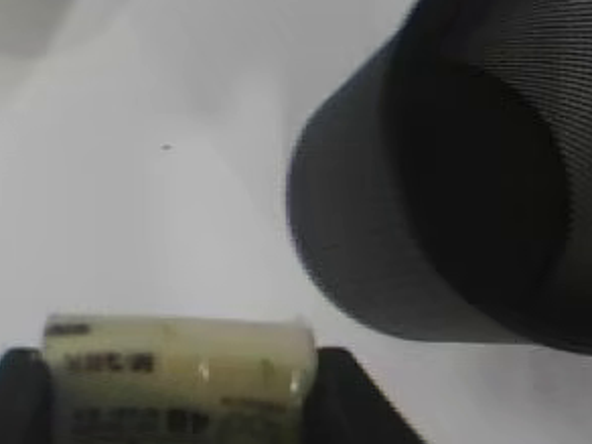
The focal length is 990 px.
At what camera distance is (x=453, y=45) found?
0.898 ft

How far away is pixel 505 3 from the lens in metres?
0.231

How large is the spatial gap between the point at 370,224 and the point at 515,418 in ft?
0.363

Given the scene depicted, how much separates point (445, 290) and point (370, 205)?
24mm

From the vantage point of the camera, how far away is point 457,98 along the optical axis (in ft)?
0.954

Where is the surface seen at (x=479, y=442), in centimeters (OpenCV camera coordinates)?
(5.0, 6.1, 28.7)

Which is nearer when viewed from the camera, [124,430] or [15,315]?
[124,430]

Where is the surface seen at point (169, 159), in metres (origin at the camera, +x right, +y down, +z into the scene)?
(-0.036, -0.018, 0.280)

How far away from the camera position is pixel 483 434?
28.7cm

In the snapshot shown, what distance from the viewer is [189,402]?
0.368 feet

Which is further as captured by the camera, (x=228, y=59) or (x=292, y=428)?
(x=228, y=59)

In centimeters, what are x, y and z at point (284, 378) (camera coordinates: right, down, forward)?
(-0.1, 1.8, 11.4)

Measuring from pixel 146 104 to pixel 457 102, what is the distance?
0.291 ft

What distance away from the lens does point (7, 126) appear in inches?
10.72

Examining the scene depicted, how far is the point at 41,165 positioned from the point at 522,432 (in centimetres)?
15.3

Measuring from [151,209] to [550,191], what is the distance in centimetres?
11.3

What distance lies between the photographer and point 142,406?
0.365 ft

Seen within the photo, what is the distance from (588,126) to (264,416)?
0.181 meters

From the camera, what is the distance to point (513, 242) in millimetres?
290

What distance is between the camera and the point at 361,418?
9.9 cm
